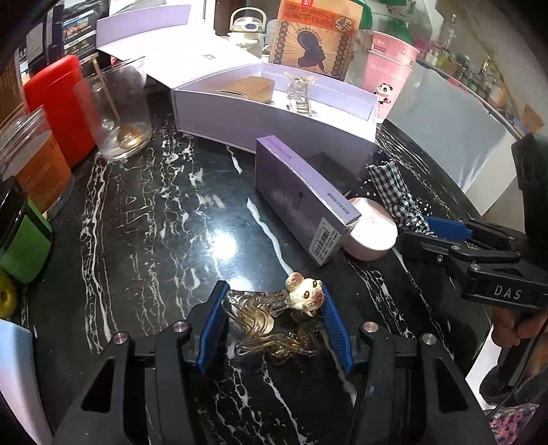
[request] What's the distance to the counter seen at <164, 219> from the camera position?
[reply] ~15.0 centimetres
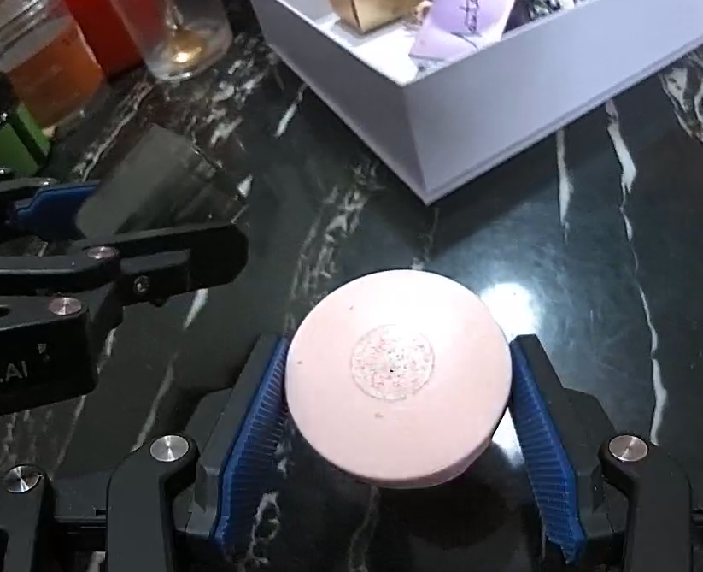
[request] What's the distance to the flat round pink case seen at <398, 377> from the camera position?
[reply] ~10.9 centimetres
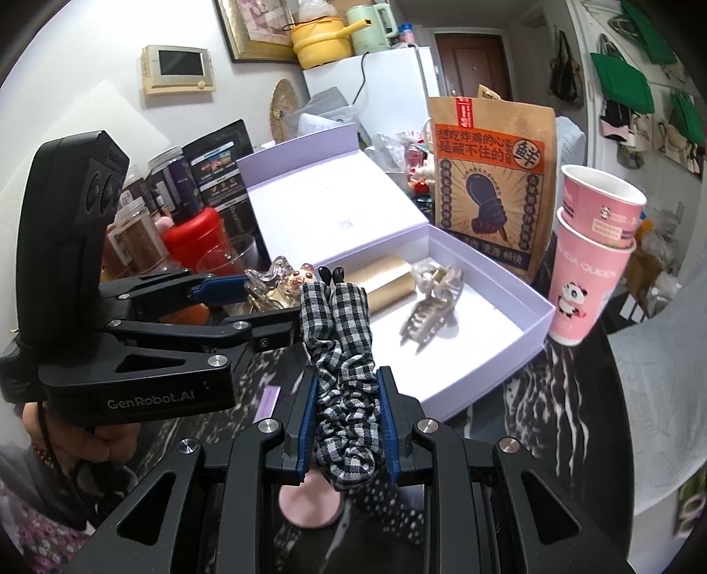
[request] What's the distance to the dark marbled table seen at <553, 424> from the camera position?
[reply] ~17.4 centimetres
